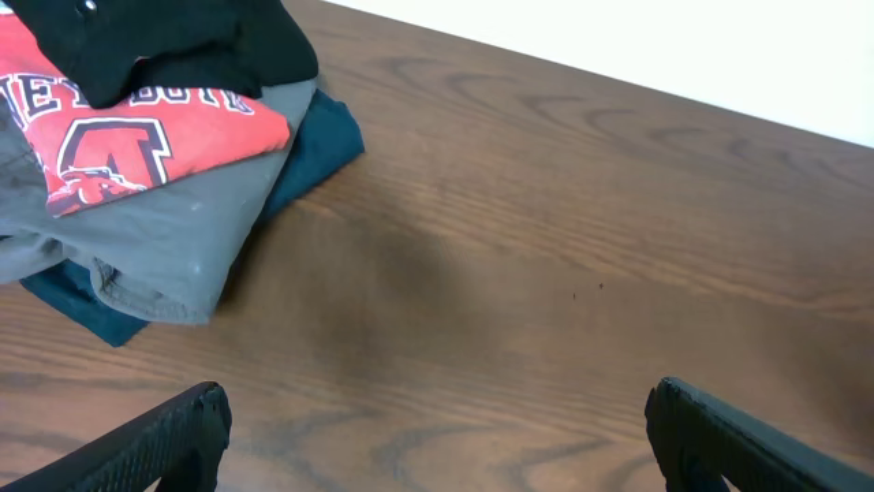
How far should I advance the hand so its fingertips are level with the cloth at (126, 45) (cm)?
around 24.7 centimetres
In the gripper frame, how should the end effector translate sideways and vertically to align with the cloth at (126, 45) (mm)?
left: 207 millimetres, then up: 64 millimetres
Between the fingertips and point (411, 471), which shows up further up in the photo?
the fingertips
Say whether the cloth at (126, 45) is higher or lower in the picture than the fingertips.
higher
